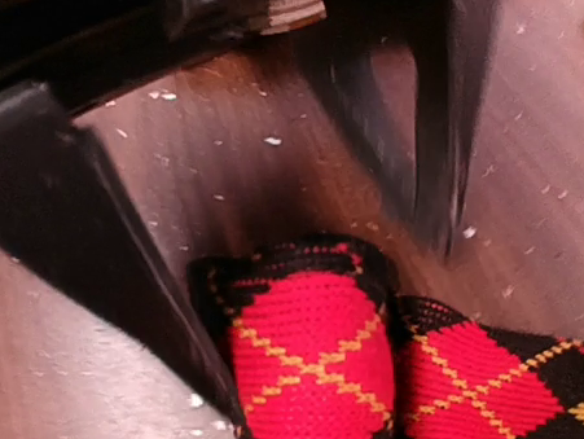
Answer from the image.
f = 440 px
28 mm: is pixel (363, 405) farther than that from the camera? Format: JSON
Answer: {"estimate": true}
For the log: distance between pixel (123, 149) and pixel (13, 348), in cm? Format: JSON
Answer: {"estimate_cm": 8.2}
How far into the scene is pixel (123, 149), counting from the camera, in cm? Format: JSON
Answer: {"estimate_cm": 15.6}
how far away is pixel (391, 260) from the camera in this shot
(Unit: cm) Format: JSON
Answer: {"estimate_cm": 12.7}
